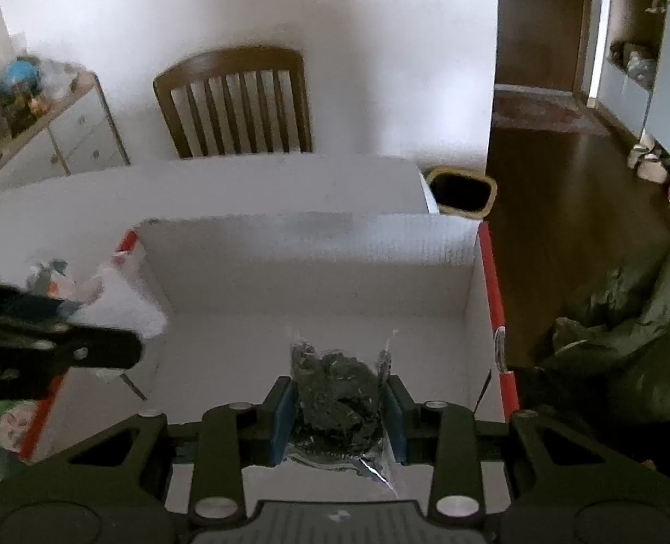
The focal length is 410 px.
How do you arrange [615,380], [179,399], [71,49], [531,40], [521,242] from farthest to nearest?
[531,40], [521,242], [71,49], [615,380], [179,399]

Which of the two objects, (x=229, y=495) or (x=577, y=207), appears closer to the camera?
(x=229, y=495)

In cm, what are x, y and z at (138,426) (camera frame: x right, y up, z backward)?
(-4.3, -3.3, -7.8)

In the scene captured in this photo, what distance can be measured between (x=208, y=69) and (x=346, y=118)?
422mm

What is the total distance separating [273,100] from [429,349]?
0.96 m

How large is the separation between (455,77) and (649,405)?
0.96 m

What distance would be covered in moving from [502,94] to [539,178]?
0.95 m

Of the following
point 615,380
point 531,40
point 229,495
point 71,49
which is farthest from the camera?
point 531,40

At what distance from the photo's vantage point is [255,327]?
13.80 inches

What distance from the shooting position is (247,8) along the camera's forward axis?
36.60 inches

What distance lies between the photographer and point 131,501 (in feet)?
0.17

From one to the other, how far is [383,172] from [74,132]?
1.00m

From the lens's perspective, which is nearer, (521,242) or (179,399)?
(179,399)

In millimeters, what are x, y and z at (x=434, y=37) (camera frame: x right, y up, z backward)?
(257, 634, -946)

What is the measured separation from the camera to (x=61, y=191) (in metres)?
0.58

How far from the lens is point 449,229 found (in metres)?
0.27

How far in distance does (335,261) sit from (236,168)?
32.0 centimetres

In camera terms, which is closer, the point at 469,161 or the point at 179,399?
the point at 179,399

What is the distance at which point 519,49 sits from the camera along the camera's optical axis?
7.312ft

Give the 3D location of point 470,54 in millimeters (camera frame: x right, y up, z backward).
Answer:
(361, 603, -965)

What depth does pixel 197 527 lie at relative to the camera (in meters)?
0.05

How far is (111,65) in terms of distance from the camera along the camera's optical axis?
103.0cm

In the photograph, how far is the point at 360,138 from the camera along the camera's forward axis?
1188mm
